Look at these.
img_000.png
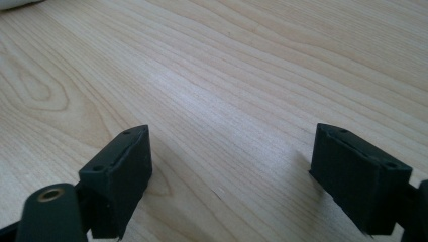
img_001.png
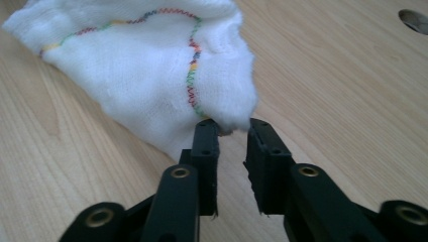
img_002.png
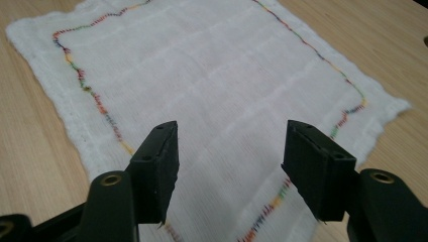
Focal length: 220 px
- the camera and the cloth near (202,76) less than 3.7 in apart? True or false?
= false
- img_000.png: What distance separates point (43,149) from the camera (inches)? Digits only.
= 4.2
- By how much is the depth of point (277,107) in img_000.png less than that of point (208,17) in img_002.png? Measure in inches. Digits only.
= 4.8
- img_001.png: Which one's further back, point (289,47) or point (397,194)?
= point (289,47)
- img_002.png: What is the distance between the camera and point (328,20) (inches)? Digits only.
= 11.0
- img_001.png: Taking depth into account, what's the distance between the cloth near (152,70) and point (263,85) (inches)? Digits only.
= 4.1
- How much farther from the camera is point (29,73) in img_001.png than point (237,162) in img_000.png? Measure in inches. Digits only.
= 2.0
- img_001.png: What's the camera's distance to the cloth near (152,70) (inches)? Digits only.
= 4.2
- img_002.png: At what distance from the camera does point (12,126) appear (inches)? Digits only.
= 5.8
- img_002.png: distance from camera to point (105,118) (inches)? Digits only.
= 6.3
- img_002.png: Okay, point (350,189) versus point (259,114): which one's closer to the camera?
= point (350,189)
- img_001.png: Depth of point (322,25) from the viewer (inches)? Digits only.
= 9.5
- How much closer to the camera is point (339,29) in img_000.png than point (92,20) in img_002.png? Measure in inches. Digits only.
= 2.4
